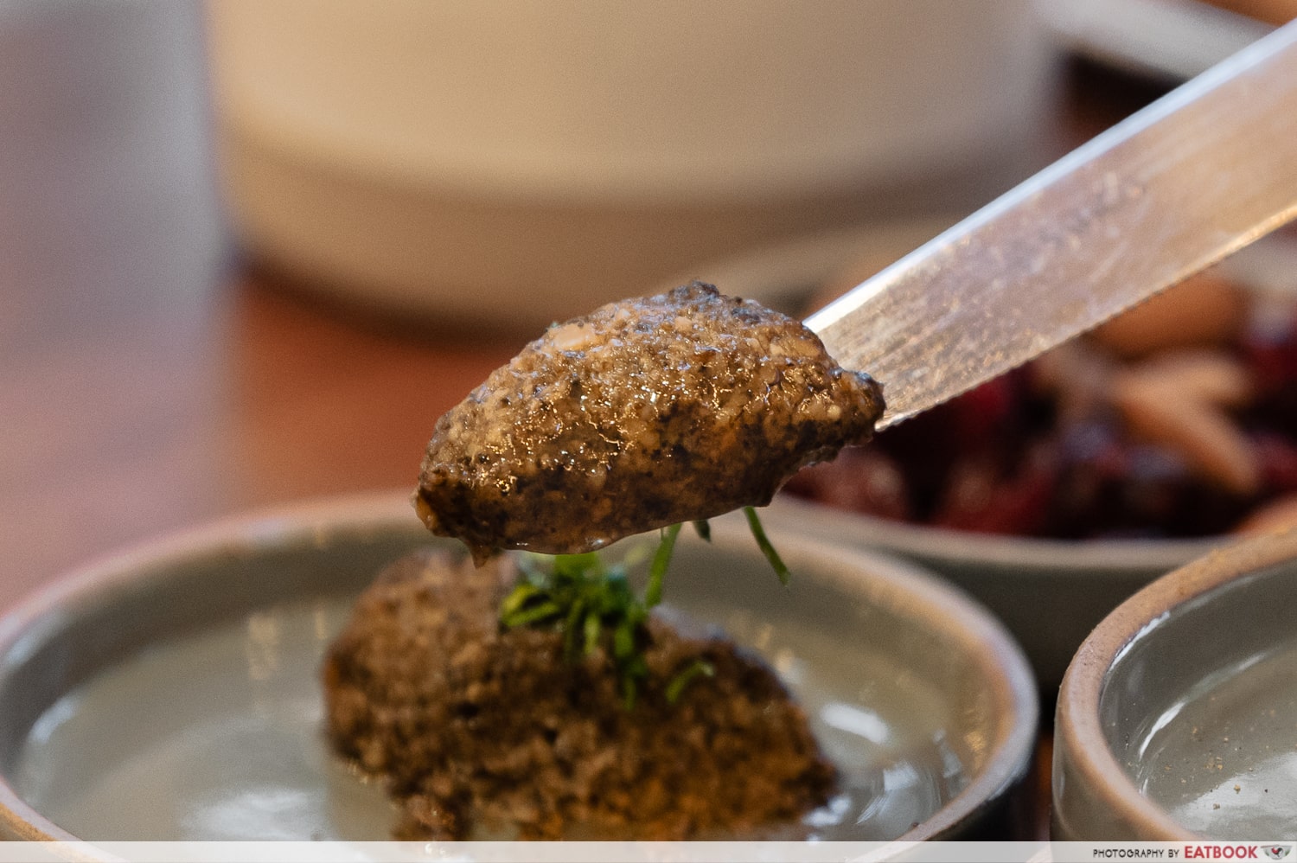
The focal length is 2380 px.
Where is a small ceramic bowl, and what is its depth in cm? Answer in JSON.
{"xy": [1013, 574], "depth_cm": 28.4}
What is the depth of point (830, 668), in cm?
27.1
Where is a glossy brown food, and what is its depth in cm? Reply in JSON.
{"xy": [558, 723], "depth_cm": 24.6}
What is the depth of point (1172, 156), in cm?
24.4
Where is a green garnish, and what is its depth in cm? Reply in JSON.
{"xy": [611, 605], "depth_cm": 25.1}
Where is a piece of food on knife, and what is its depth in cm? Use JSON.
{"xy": [641, 425], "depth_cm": 21.6}
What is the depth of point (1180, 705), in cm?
21.9
